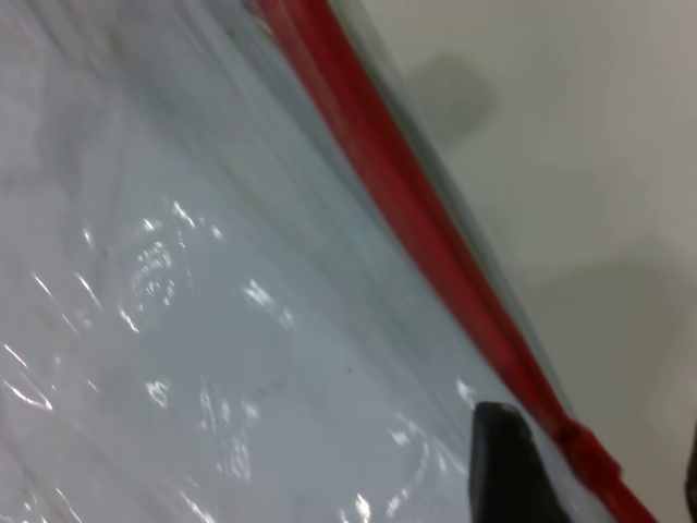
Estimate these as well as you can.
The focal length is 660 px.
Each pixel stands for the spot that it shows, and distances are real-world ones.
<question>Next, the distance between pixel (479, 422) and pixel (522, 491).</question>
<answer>2.4 centimetres</answer>
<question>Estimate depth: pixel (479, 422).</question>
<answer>11.6 centimetres</answer>
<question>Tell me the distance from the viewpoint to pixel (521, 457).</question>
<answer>10.2 centimetres</answer>
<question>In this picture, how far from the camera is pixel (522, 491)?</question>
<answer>9.3 centimetres</answer>
